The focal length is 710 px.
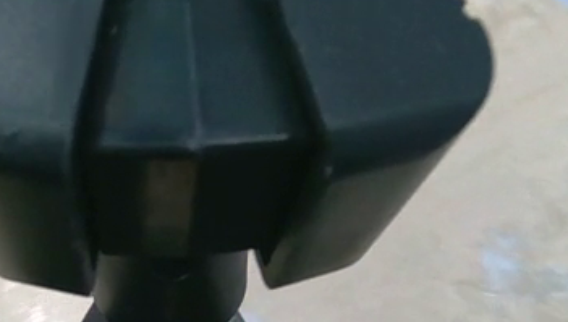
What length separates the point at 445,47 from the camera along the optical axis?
0.064 metres

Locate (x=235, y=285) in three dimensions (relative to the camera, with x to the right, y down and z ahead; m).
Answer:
(-0.007, 0.016, 0.092)

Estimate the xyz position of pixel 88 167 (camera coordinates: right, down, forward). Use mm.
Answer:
(-17, 1, 58)

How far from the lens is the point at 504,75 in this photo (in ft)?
1.334

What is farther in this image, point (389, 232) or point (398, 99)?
point (389, 232)

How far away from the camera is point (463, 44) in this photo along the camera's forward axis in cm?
6.4

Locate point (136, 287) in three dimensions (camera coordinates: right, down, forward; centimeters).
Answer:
(-1.8, 1.5, 8.4)

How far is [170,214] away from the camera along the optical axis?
65 millimetres

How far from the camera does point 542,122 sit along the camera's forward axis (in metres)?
0.391

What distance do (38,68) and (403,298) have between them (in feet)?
0.982

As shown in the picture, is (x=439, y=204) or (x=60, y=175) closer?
(x=60, y=175)

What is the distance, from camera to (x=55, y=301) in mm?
328

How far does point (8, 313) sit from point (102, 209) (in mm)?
294

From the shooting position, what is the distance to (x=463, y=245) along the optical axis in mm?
353

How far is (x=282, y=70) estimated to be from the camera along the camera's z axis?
6.3 centimetres

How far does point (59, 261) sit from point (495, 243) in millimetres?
315

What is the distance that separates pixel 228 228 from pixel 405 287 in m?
0.284

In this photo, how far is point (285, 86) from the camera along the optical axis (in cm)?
6.2

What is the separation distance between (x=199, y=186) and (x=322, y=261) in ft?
0.063

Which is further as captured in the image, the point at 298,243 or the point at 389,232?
the point at 389,232
